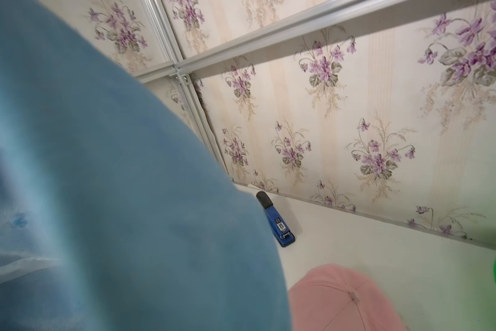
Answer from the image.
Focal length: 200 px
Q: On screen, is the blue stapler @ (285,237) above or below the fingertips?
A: The blue stapler @ (285,237) appears above the fingertips in the photo.
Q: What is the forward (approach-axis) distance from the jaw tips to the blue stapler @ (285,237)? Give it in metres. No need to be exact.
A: That'd be 0.30 m.
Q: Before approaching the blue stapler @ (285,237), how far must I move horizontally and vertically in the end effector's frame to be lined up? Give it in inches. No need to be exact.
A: It's 2 in to the right and 9 in down.
